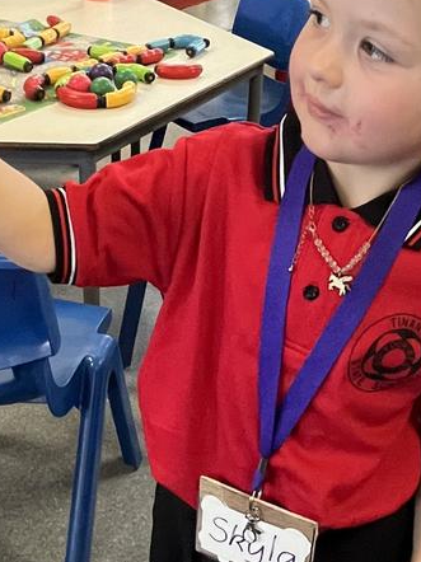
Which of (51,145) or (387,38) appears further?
(51,145)

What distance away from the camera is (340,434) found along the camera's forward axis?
0.80 m

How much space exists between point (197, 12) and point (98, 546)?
401 centimetres

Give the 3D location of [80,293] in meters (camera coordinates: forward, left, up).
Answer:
(2.23, 0.36, -0.03)

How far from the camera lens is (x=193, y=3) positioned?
5127 mm

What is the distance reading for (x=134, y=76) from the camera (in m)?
1.77

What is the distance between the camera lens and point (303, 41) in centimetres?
67

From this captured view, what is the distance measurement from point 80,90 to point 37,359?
704 mm

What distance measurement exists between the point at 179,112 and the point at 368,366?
1083mm

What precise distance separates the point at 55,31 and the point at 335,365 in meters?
1.50

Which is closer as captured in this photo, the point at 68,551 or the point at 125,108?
the point at 68,551

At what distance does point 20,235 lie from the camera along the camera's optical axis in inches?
28.8

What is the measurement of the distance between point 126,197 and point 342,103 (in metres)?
0.23

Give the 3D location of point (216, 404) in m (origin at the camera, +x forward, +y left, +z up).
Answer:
(0.85, -0.01, -0.13)

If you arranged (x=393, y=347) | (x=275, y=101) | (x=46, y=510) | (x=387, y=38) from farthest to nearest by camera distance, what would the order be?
(x=275, y=101) → (x=46, y=510) → (x=393, y=347) → (x=387, y=38)

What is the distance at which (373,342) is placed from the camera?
75 centimetres

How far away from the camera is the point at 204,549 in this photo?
0.90 m

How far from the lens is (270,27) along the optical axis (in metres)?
2.52

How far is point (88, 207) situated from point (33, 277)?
340mm

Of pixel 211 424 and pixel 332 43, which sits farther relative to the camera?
pixel 211 424

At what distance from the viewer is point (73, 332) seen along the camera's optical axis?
4.77 ft

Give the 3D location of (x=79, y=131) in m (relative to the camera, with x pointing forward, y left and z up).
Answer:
(1.55, 0.25, 0.28)

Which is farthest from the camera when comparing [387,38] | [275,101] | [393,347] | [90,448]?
[275,101]
